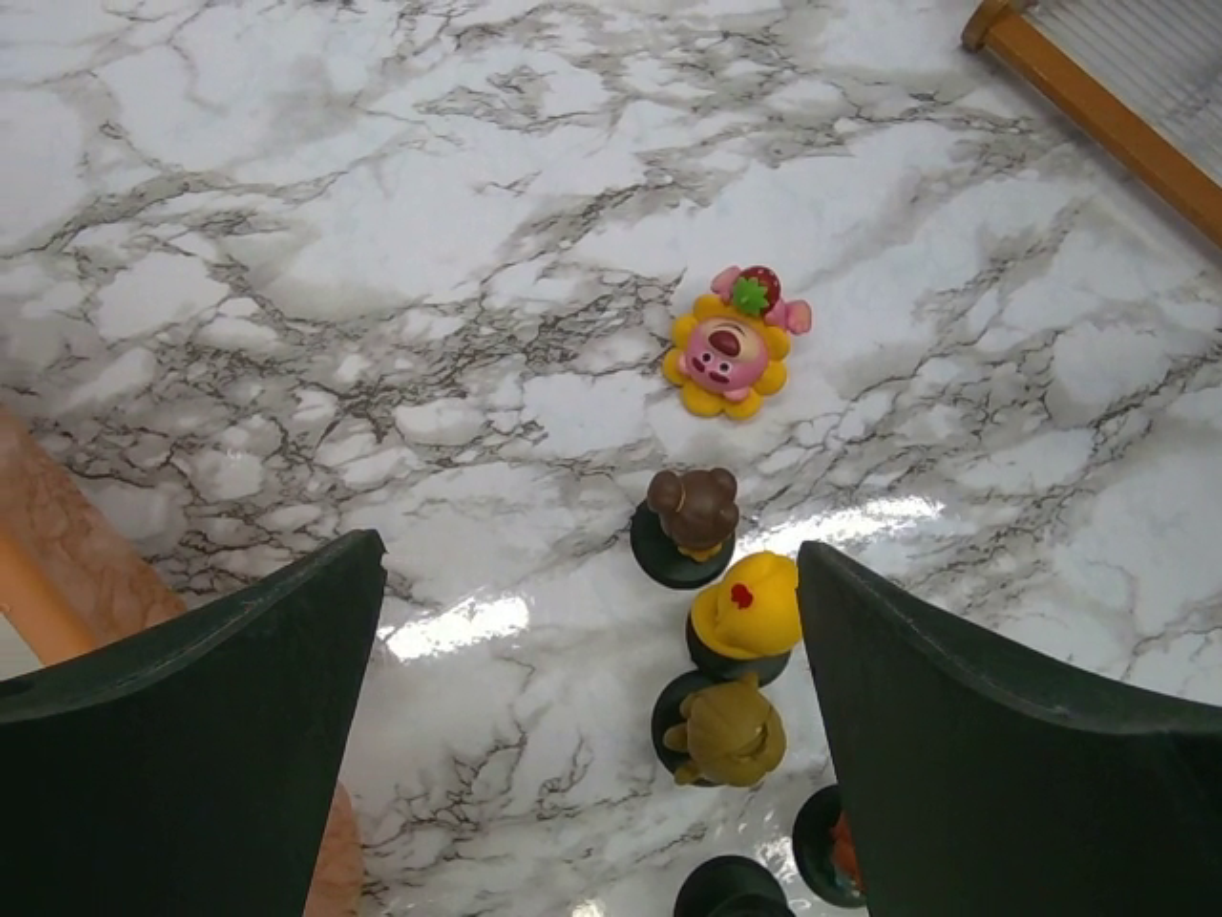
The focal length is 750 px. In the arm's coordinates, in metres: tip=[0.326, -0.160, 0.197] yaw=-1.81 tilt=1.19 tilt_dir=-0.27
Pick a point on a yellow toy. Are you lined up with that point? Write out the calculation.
Yellow toy: at (722, 362)
Where the gripper would land if it went straight down: (564, 642)
Offset right in the picture ≈ 0.066 m
Offset up in the picture ≈ 0.119 m
Picture right, in the arm's axes = (cos(yaw), sin(yaw)) = (cos(-1.81), sin(-1.81)) = (-0.237, -0.972)
Picture up, in the arm's axes = (-sin(yaw), cos(yaw)) = (0.972, -0.237)
Move = offset right · picture right + offset up · picture up = 0.066 · (-0.237, -0.972) + 0.119 · (0.972, -0.237) = (0.100, -0.092) m
Target = tip + move = (0.326, -0.160) + (0.100, -0.092) = (0.426, -0.252) m
Length of the move = √(0.100² + (-0.092)²) = 0.136 m
Lined up (within 0.02 m)? 0.136 ≥ 0.02, so no
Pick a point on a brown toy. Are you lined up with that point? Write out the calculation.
Brown toy: at (732, 734)
Where the gripper would land if it went straight down: (564, 642)
Offset right in the picture ≈ 0.058 m
Offset up in the picture ≈ -0.036 m
Picture right, in the arm's axes = (cos(yaw), sin(yaw)) = (cos(-1.81), sin(-1.81)) = (-0.237, -0.972)
Picture up, in the arm's axes = (-sin(yaw), cos(yaw)) = (0.972, -0.237)
Move = offset right · picture right + offset up · picture up = 0.058 · (-0.237, -0.972) + (-0.036) · (0.972, -0.237) = (-0.049, -0.048) m
Target = tip + move = (0.326, -0.160) + (-0.049, -0.048) = (0.277, -0.208) m
Length of the move = √((-0.049)² + (-0.048)²) = 0.069 m
Lined up (within 0.02 m)? 0.069 ≥ 0.02, so no
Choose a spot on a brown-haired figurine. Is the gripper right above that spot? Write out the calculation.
Brown-haired figurine: at (684, 524)
Where the gripper would land if it went straight down: (564, 642)
Offset right in the picture ≈ 0.044 m
Offset up in the picture ≈ 0.040 m
Picture right, in the arm's axes = (cos(yaw), sin(yaw)) = (cos(-1.81), sin(-1.81)) = (-0.237, -0.972)
Picture up, in the arm's axes = (-sin(yaw), cos(yaw)) = (0.972, -0.237)
Move = offset right · picture right + offset up · picture up = 0.044 · (-0.237, -0.972) + 0.040 · (0.972, -0.237) = (0.028, -0.052) m
Target = tip + move = (0.326, -0.160) + (0.028, -0.052) = (0.354, -0.212) m
Length of the move = √(0.028² + (-0.052)²) = 0.059 m
Lined up (within 0.02 m)? 0.059 ≥ 0.02, so no
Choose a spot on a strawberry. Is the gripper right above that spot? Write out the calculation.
Strawberry: at (757, 287)
Where the gripper would land if it went straight down: (564, 642)
Offset right in the picture ≈ 0.077 m
Offset up in the picture ≈ 0.143 m
Picture right, in the arm's axes = (cos(yaw), sin(yaw)) = (cos(-1.81), sin(-1.81)) = (-0.237, -0.972)
Picture up, in the arm's axes = (-sin(yaw), cos(yaw)) = (0.972, -0.237)
Move = offset right · picture right + offset up · picture up = 0.077 · (-0.237, -0.972) + 0.143 · (0.972, -0.237) = (0.121, -0.109) m
Target = tip + move = (0.326, -0.160) + (0.121, -0.109) = (0.447, -0.269) m
Length of the move = √(0.121² + (-0.109)²) = 0.163 m
Lined up (within 0.02 m)? 0.163 ≥ 0.02, so no
